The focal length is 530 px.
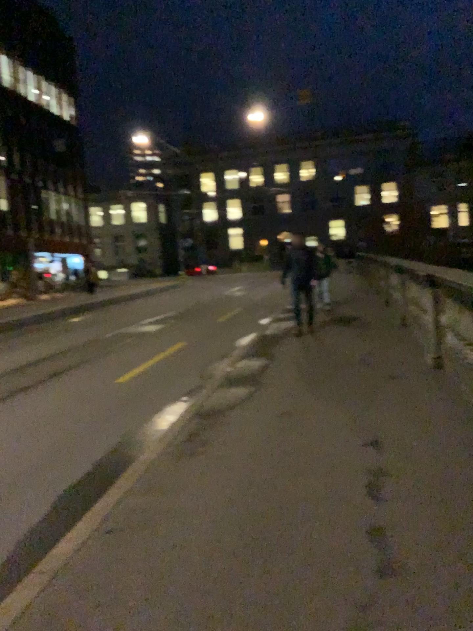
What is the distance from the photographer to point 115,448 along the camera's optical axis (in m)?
4.70

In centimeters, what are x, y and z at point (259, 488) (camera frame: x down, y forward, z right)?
(116, 341, 15)

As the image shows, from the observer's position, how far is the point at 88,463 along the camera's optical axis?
4422mm

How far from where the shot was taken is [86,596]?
2482mm

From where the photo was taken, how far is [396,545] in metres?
2.59

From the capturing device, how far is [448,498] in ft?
9.77

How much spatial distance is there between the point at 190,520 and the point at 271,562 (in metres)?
0.67

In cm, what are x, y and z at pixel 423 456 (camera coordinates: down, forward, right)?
(100, 358, 128)

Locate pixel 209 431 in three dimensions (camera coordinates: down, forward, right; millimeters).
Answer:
(1096, 4723, -233)

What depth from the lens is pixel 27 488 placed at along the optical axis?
4.02 m

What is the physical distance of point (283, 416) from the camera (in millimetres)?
4902

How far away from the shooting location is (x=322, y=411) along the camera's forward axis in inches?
193

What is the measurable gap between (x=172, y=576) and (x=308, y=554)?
67cm

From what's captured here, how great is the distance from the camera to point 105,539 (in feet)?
9.80

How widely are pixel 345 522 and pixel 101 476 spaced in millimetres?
2052
